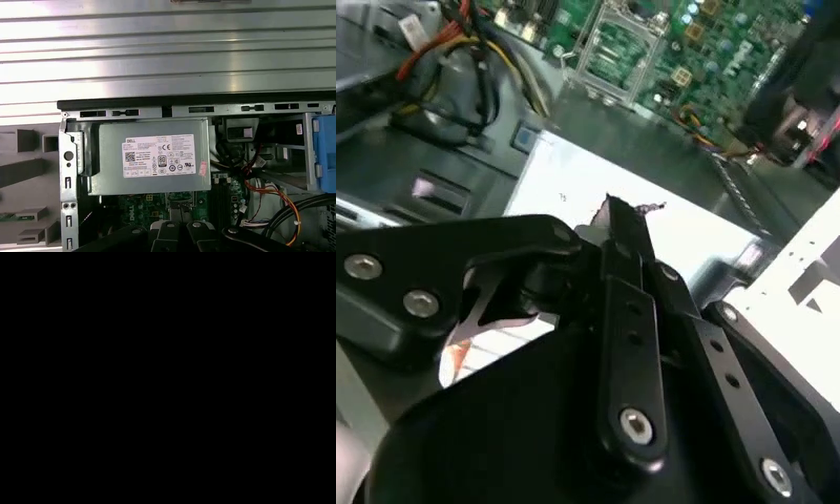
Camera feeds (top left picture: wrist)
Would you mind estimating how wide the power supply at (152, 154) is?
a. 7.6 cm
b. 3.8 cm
a
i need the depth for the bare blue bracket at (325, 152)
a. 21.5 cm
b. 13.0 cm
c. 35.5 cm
a
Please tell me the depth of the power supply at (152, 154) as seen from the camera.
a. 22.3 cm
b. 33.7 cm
a
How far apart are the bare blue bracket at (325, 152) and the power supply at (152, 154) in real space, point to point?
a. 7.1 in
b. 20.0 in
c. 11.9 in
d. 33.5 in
a
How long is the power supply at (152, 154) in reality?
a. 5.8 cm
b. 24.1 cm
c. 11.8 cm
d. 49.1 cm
c
